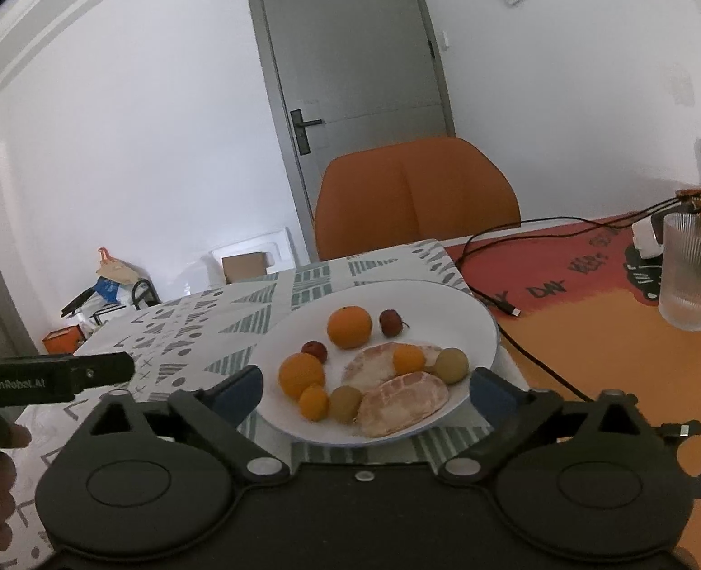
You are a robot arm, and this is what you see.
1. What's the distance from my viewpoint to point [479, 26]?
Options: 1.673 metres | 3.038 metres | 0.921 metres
0.921 metres
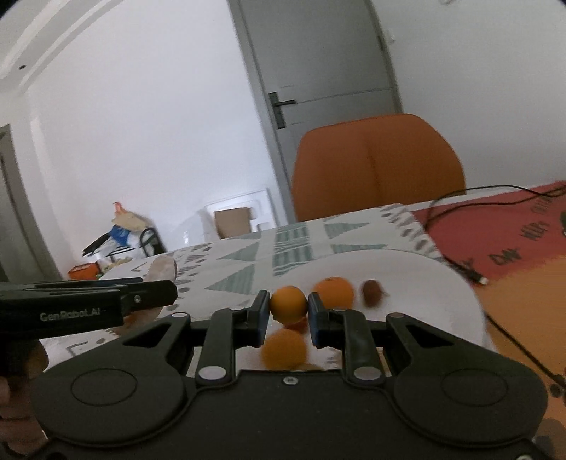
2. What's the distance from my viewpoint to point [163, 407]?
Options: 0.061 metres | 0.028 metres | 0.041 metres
0.041 metres
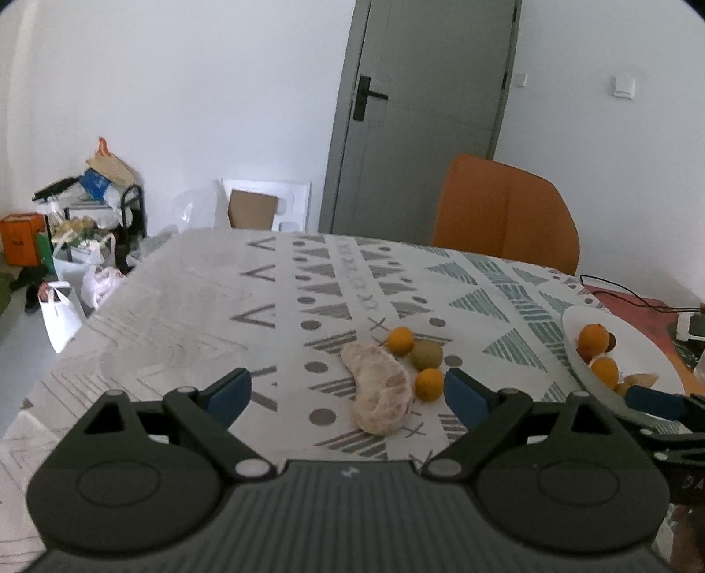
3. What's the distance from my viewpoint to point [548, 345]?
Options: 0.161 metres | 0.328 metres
0.328 metres
